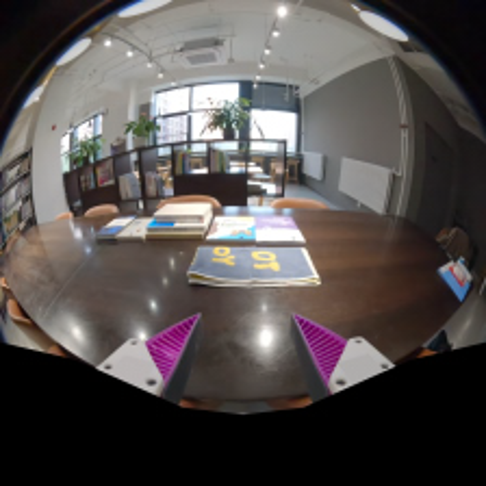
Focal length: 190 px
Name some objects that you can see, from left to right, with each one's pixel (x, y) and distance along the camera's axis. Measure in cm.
black bookshelf: [90, 185]; 176.3 cm
wooden chair: [103, 209]; 111.6 cm
colorful book: [116, 226]; 78.5 cm
green potted plant: [144, 126]; 163.5 cm
stack of books: [172, 220]; 74.4 cm
colorful book: [222, 228]; 77.7 cm
colorful book: [222, 265]; 54.8 cm
purple white book: [267, 228]; 77.4 cm
wooden chair: [285, 202]; 113.3 cm
white radiator: [313, 163]; 464.4 cm
white radiator: [369, 185]; 238.2 cm

